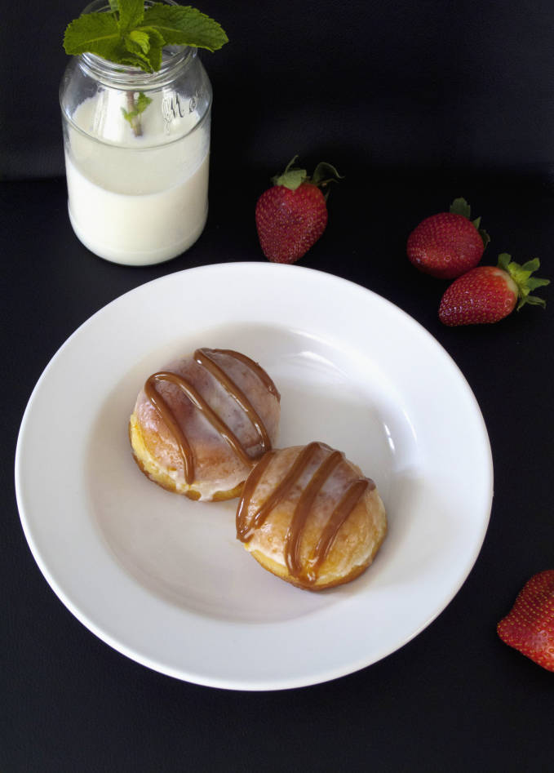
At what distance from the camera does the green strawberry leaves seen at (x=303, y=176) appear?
28.1 inches.
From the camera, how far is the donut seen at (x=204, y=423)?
24.9 inches.
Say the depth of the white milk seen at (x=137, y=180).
26.6 inches.
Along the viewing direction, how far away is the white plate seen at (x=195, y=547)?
25.1 inches.
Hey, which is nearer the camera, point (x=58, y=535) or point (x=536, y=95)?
Point (x=58, y=535).
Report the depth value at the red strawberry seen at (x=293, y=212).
28.2 inches.
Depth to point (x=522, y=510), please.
26.6 inches.
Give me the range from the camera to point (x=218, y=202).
30.4 inches.
